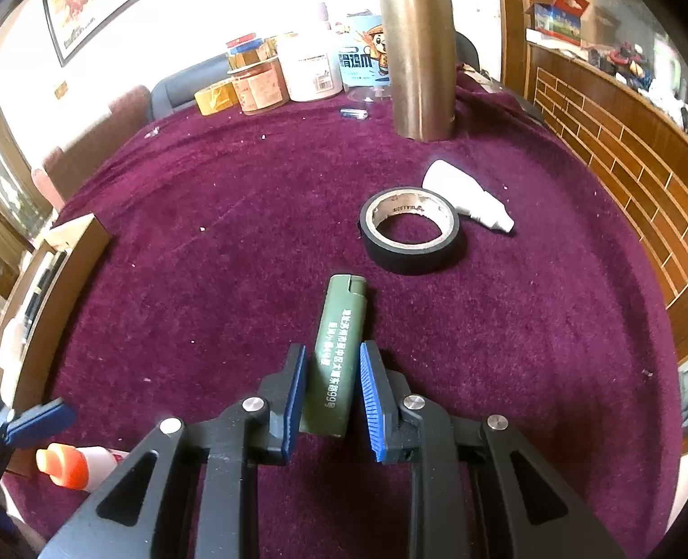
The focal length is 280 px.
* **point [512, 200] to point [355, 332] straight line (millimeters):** 155
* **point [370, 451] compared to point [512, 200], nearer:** point [370, 451]
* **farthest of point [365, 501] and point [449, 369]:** point [449, 369]
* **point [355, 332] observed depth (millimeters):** 124
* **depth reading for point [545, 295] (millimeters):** 128
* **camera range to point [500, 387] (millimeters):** 107
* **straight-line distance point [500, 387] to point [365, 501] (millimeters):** 78
